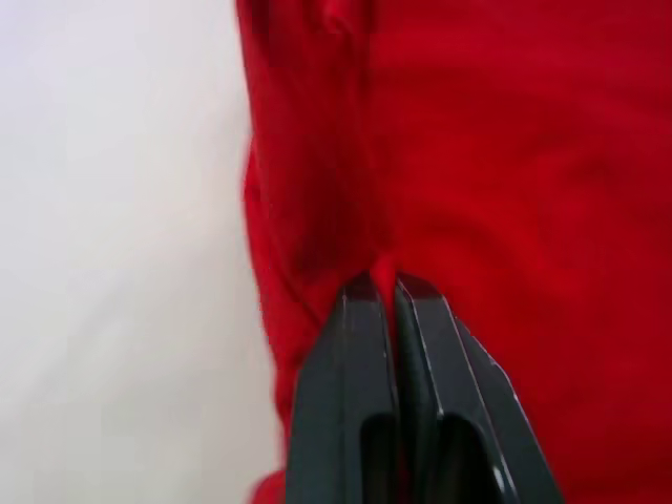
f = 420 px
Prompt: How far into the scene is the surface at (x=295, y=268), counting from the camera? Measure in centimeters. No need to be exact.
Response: roughly 9 cm

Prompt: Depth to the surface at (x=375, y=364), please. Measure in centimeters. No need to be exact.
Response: roughly 6 cm

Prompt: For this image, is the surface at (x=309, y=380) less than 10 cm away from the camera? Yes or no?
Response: yes

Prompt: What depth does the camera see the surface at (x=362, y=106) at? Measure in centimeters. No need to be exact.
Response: roughly 11 cm

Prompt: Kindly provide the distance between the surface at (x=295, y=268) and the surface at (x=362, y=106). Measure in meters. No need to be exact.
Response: roughly 0.05 m

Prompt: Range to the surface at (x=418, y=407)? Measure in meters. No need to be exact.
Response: roughly 0.06 m

